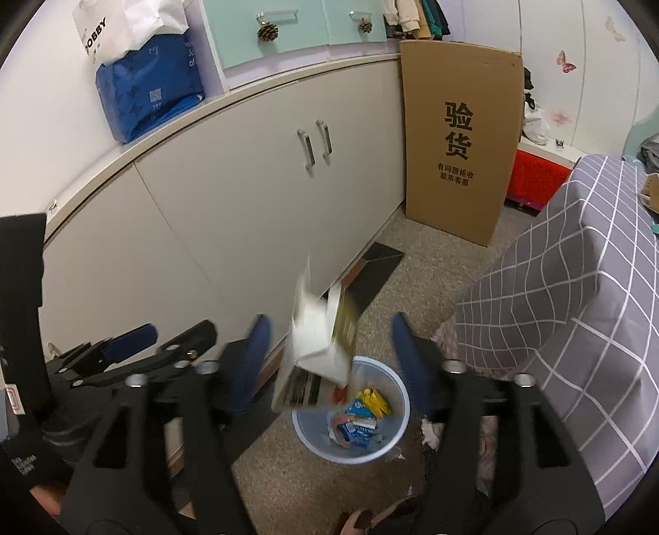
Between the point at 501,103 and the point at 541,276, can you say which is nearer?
the point at 541,276

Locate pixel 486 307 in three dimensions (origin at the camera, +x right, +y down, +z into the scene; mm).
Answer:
(233, 82, 324)

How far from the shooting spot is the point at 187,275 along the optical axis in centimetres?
44.2

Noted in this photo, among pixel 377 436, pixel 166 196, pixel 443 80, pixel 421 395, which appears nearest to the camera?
pixel 421 395

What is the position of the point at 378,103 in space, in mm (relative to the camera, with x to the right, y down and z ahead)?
(159, -498, 734)

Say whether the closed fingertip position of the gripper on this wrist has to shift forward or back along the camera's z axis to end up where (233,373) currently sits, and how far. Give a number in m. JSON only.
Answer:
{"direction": "back", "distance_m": 0.057}

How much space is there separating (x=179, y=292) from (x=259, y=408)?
20.44 inches

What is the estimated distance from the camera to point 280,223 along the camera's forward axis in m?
0.606

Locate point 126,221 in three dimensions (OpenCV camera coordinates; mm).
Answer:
(-328, -50, 307)

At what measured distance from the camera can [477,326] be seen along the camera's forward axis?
1.144ft

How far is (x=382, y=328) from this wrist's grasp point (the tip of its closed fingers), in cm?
77.6

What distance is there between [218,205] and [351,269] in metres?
0.664

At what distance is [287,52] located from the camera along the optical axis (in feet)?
1.658

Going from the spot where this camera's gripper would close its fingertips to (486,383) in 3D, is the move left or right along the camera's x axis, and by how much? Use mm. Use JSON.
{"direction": "right", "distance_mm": 49}

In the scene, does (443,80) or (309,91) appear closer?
(309,91)

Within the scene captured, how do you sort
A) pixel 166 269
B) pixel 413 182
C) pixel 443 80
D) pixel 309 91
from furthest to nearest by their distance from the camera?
pixel 413 182, pixel 443 80, pixel 309 91, pixel 166 269

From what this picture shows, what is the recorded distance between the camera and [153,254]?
36.9 cm

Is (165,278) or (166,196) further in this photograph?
(165,278)

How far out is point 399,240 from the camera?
1.123 meters

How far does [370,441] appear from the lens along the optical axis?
55.1cm

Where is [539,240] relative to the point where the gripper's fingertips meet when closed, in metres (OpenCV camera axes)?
(0.229, -0.050, 0.080)

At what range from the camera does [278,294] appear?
0.699m

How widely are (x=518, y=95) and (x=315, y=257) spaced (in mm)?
871

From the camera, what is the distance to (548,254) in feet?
0.605

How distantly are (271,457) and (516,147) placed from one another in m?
1.310

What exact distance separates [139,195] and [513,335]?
57.7 centimetres

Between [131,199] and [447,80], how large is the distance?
93.9 cm
